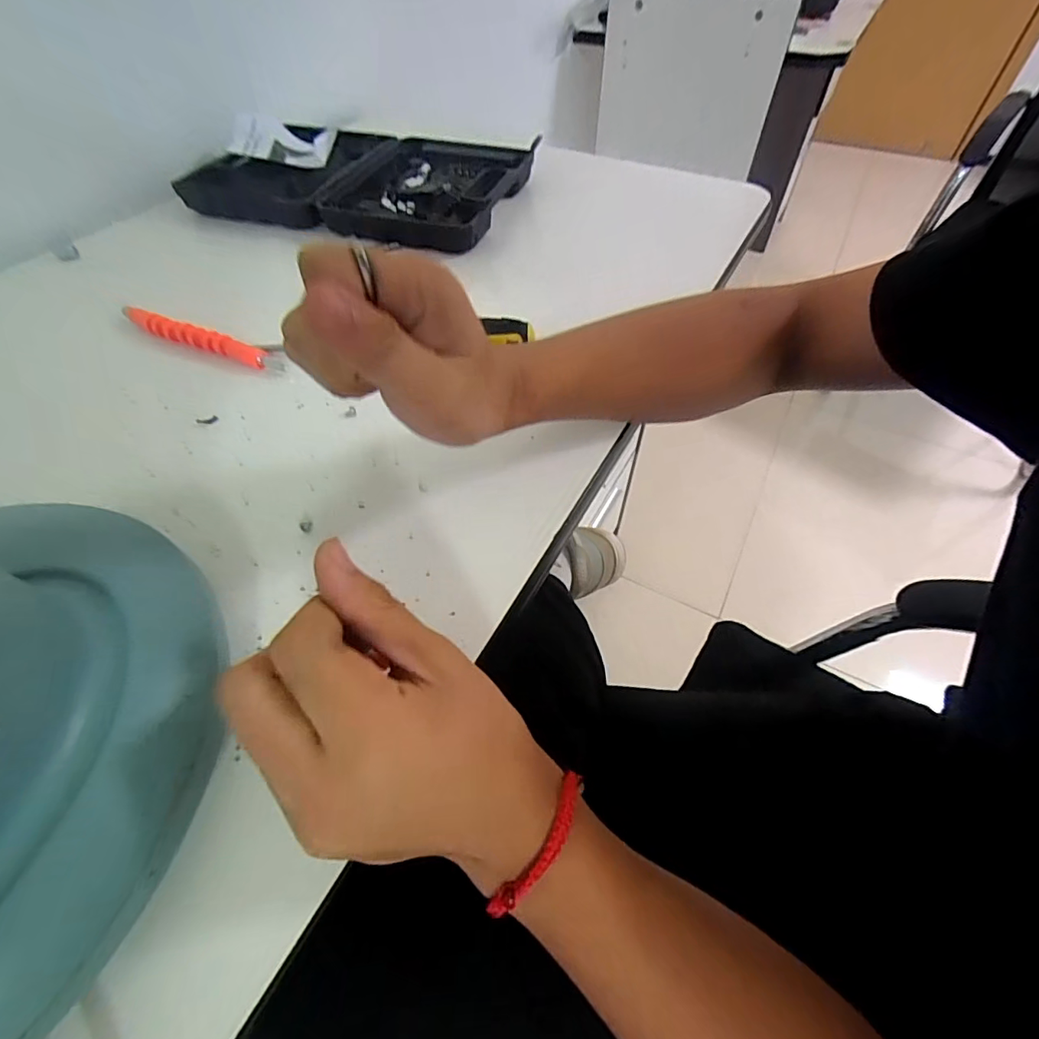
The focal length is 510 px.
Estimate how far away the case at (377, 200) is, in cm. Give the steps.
Edges: (174, 182), (517, 193)
Real span ≈ 35.9 cm
Span in pixels = √((517 - 174)² + (193 - 182)²) = 343 px
Distance from the camera = focal length · real span / span in pixels = 510 · 35.9 / 343 = 53.4 cm
